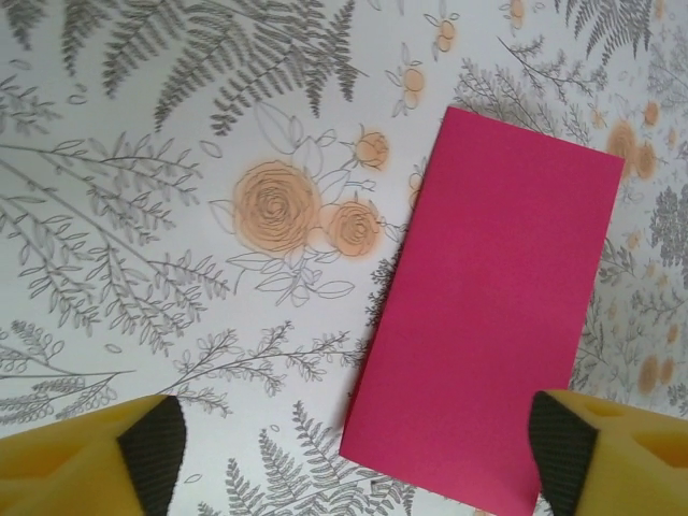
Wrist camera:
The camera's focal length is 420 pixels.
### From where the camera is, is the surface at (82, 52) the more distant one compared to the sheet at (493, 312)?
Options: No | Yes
No

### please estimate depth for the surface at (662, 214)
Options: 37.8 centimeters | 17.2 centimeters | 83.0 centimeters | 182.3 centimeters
37.8 centimeters

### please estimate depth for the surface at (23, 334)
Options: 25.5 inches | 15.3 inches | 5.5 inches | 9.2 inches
5.5 inches

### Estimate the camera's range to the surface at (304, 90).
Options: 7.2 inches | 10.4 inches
7.2 inches

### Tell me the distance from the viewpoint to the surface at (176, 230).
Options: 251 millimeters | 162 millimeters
162 millimeters

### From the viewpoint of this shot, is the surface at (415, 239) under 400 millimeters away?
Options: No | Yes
Yes

